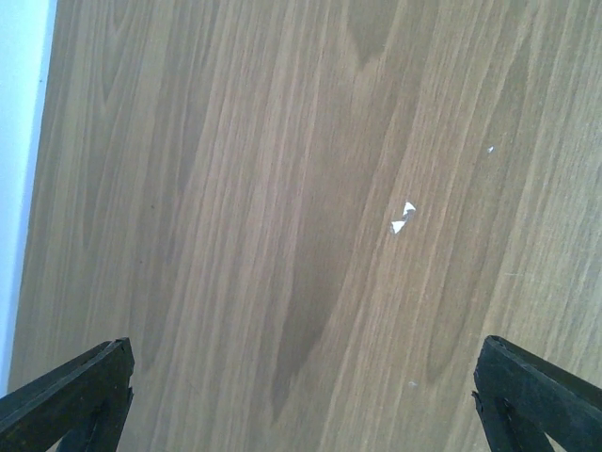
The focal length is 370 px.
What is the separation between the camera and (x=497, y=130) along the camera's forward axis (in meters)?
0.162

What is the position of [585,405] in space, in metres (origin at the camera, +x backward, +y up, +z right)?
(-0.059, -0.029, 0.047)

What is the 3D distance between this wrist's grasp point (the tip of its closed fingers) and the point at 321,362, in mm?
105

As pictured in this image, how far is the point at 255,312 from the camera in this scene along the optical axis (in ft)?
0.676

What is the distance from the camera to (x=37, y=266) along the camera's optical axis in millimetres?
268

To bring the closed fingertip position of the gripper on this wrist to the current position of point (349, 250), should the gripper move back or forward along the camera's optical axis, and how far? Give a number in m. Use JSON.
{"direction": "forward", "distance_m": 0.092}

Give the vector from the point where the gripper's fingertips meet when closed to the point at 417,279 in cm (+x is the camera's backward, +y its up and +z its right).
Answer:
(-8.1, 1.1, 5.5)

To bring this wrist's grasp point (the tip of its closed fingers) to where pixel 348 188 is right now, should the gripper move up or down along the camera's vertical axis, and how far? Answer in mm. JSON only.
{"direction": "up", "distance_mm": 55}

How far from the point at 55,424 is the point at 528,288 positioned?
6.77 inches

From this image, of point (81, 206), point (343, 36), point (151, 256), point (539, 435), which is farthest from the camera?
point (81, 206)

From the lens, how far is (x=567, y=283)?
0.507 feet

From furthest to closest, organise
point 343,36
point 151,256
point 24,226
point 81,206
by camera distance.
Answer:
point 24,226 > point 81,206 > point 151,256 > point 343,36

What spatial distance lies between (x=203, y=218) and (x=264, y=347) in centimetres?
8.2

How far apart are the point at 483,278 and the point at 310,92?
124 millimetres

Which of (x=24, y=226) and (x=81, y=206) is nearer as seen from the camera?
(x=81, y=206)

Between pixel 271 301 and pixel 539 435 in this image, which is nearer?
pixel 539 435

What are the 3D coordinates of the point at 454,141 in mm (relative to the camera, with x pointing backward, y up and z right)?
(-169, 40, 71)

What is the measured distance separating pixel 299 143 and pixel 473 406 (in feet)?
0.499

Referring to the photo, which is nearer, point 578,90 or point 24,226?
point 578,90

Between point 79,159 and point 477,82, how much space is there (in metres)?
0.247

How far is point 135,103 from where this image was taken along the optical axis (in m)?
0.233

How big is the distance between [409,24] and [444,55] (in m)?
0.023

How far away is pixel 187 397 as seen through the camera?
0.224 metres

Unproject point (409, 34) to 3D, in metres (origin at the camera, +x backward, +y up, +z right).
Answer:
(-0.174, 0.093, 0.052)

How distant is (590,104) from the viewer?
150mm

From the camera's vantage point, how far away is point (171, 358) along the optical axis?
0.227 metres

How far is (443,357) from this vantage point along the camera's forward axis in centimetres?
17.2
